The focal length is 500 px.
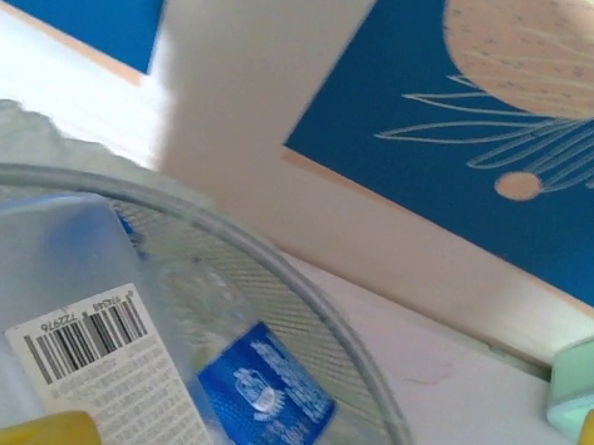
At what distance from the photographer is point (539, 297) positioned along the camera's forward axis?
1.727 ft

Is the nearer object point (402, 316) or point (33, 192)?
point (33, 192)

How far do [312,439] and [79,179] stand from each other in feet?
0.39

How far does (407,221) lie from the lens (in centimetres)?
48.3

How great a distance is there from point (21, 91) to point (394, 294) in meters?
0.44

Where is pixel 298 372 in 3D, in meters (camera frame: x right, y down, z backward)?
(0.001, 0.051, -0.166)

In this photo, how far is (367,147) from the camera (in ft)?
1.39

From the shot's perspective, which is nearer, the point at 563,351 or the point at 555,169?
the point at 555,169

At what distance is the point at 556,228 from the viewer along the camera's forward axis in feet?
1.44

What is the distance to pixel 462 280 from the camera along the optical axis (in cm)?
53.8

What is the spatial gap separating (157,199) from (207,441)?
9.1 cm

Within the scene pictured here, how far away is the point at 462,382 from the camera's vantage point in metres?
0.56

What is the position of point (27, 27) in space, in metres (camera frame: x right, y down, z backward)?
(-0.212, -0.153, -0.411)

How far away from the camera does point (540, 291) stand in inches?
20.41

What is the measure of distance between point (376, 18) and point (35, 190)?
24.5 cm

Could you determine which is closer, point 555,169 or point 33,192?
point 33,192

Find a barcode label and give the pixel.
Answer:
(116, 386)

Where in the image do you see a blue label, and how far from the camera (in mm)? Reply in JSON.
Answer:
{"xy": [264, 405], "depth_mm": 149}

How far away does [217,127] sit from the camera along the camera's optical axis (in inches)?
17.59
